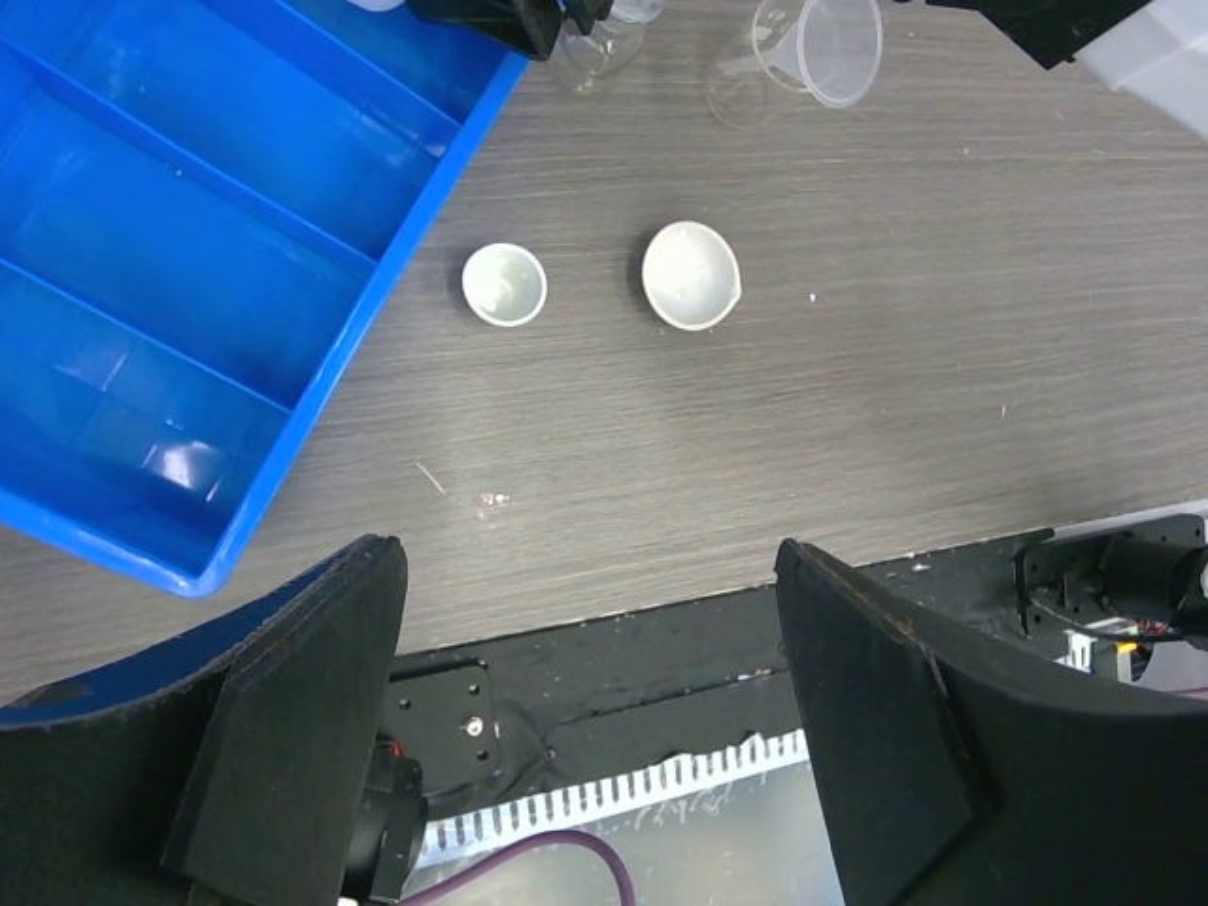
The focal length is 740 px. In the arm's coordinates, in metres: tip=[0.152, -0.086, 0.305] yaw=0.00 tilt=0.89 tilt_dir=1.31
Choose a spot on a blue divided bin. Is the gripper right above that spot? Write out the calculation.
Blue divided bin: at (178, 265)
Spot straight below the gripper: (440, 474)
Error right in the image ~ -0.134 m
Error up in the image ~ 0.111 m
Image right, in the arm's axes = (cos(yaw), sin(yaw)) = (cos(0.00), sin(0.00)) = (1.000, 0.000)
Image up, in the arm's axes = (-sin(yaw), cos(yaw)) = (0.000, 1.000)
Move = error right * image right + error up * image up = -0.134 * (1.000, 0.000) + 0.111 * (0.000, 1.000) = (-0.134, 0.111) m
Goal = tip + move = (0.152, -0.086) + (-0.134, 0.111) = (0.018, 0.025) m
Length of the move = sqrt((-0.134)**2 + 0.111**2) = 0.174 m
Lined up (within 0.02 m)? 0.174 >= 0.02, so no
